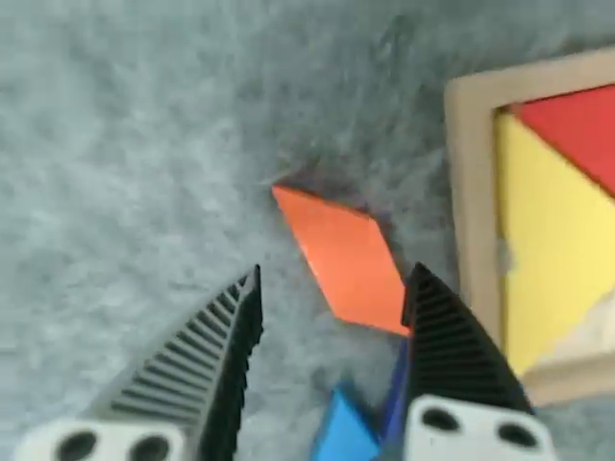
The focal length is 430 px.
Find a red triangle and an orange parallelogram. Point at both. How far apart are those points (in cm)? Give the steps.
Red triangle: pixel (575, 122), depth ≈ 12.7 cm
Orange parallelogram: pixel (342, 244), depth ≈ 13.7 cm
Difference across the image ≈ 7.6 cm
Depth difference = 13.7 − 12.7 = 1.0 cm
Straight-line distance = √(difference across the image² + depth difference²) = √(7.6² + 1.0²) = 7.7 cm
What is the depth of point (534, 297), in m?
0.144
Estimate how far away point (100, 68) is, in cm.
12.7
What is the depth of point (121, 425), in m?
0.072
